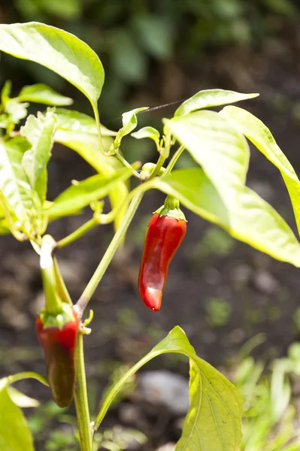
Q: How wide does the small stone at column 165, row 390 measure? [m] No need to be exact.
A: 0.04 meters.
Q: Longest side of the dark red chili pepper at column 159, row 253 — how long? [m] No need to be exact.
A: 0.06 meters.
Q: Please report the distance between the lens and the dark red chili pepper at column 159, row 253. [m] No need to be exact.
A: 0.52 meters.
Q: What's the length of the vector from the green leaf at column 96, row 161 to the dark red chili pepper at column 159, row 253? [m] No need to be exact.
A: 0.09 meters.
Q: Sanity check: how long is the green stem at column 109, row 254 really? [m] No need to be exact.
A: 0.07 meters.
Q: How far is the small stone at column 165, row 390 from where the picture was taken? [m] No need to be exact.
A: 0.98 meters.
